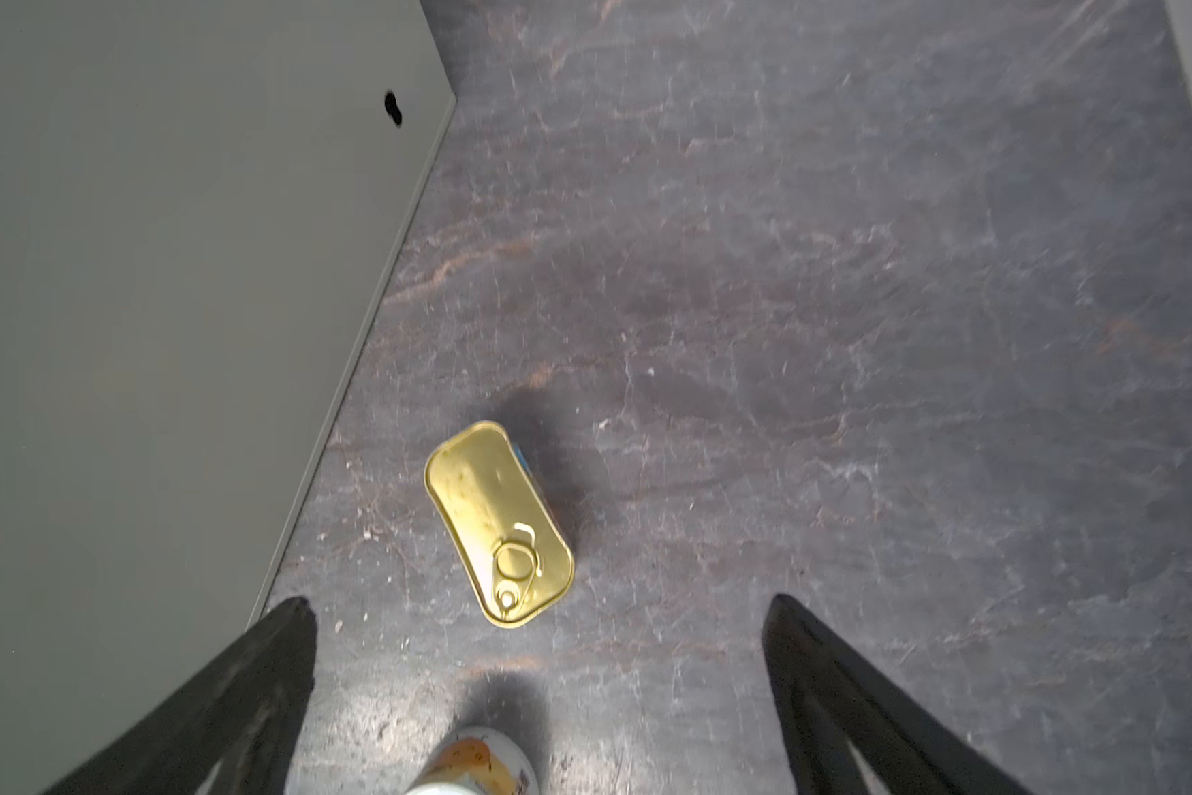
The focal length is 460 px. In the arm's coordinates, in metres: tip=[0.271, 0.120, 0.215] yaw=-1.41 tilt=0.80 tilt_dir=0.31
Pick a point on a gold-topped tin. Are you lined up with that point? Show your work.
Gold-topped tin: pixel (498, 523)
Where the gripper would land if lowered vertically: (583, 564)
Gap right in the image ≈ -0.045 m
Gap up in the image ≈ 0.022 m
Image right, in the arm's axes = (cos(yaw), sin(yaw)) = (cos(-1.41), sin(-1.41)) = (0.160, -0.987)
Image up, in the arm's axes = (-sin(yaw), cos(yaw)) = (0.987, 0.160)
Move = gap right × image right + gap up × image up = -0.045 × (0.160, -0.987) + 0.022 × (0.987, 0.160) = (0.015, 0.048) m
Target = tip + move = (0.271, 0.120) + (0.015, 0.048) = (0.286, 0.168) m
Length of the move = √(0.015² + 0.048²) = 0.050 m
Lined up (within 0.02 m)? 0.050 ≥ 0.02, so no
